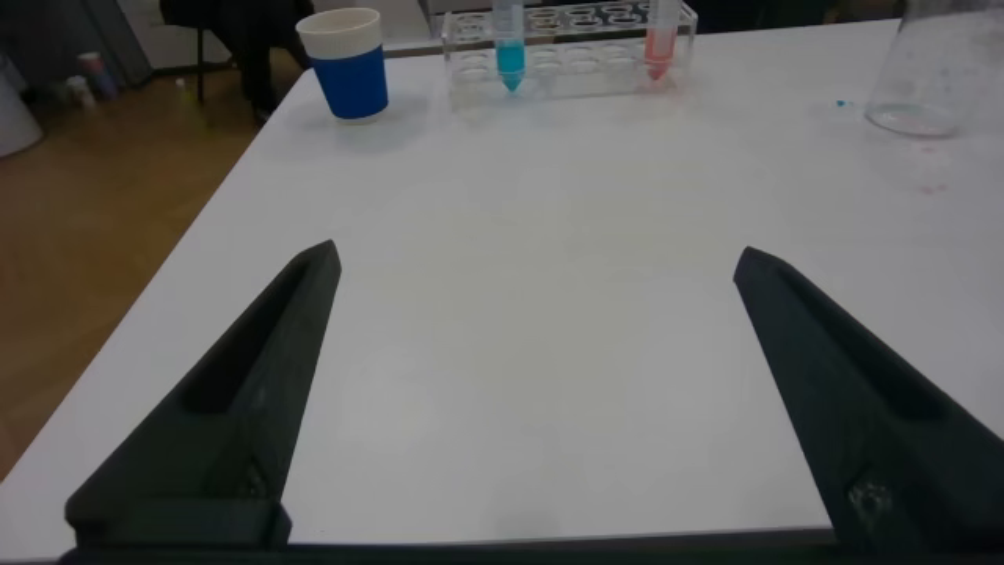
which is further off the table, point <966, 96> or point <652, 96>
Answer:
Point <966, 96> is higher.
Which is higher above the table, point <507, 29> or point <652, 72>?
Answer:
Point <507, 29> is higher.
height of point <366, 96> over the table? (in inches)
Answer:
It's 1.0 inches up.
